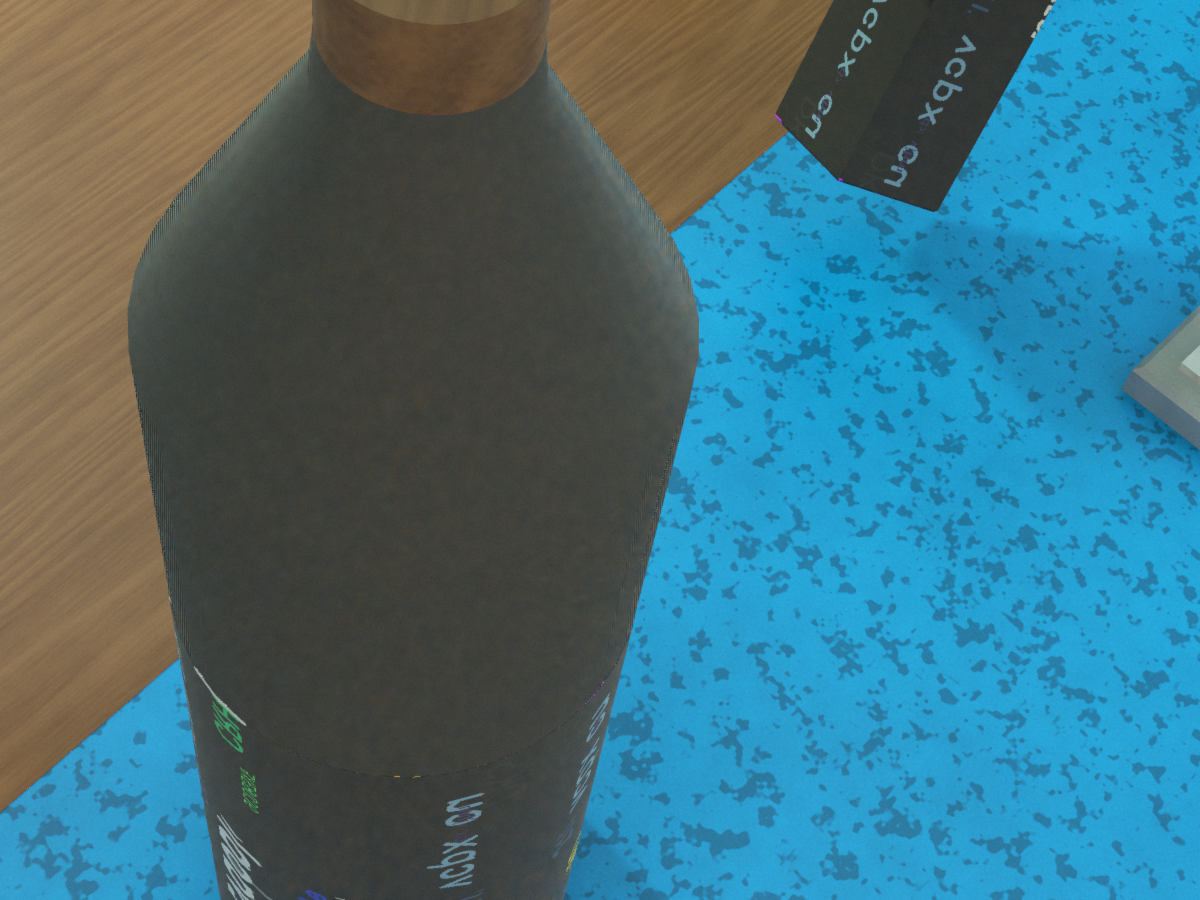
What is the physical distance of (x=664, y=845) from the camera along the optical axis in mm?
514

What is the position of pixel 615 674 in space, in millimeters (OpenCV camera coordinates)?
(3, 42, 375)

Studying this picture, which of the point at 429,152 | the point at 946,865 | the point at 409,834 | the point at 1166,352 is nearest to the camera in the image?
the point at 429,152

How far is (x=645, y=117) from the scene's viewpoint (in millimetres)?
646

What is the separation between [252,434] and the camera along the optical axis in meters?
0.282

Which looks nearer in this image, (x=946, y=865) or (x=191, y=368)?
(x=191, y=368)

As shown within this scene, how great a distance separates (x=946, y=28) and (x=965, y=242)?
0.092 metres

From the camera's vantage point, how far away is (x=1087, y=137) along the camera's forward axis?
66.1 centimetres

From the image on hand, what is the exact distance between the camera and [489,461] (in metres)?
0.281

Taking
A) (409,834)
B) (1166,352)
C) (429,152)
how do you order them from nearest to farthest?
(429,152) → (409,834) → (1166,352)

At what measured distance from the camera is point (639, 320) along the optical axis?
0.291m

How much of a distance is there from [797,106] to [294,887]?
0.294 m

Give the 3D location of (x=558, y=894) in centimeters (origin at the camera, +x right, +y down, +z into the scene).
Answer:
(-1.0, 10.4, 47.0)

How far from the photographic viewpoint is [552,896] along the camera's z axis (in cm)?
46.1

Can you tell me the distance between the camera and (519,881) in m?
0.422

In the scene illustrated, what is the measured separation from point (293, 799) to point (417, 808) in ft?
0.080

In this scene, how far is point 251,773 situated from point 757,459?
9.54 inches

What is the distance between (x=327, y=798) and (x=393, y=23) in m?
0.172

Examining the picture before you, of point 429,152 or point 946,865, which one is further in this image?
point 946,865

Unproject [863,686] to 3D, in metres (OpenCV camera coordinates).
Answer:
(0.072, 0.064, 0.545)

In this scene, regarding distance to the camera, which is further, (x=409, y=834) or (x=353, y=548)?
(x=409, y=834)

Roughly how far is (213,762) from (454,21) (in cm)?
19.9

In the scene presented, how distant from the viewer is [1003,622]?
1.837 feet
